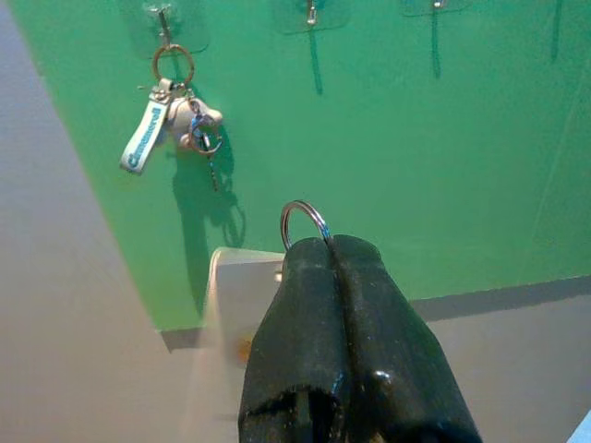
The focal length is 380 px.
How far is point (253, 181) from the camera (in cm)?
31.4
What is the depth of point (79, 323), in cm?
40.7
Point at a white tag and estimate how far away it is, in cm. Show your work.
Position in the image: (149, 128)
Endpoints: (128, 170), (163, 94)
Size in pixels = sqrt((163 - 128)**2 + (170 - 94)**2) = 84 px
Real size ~ 5.7 cm
Distance = focal length * real size / size in pixels = 380 * 5.7 / 84 = 25.8 cm
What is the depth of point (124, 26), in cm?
24.3
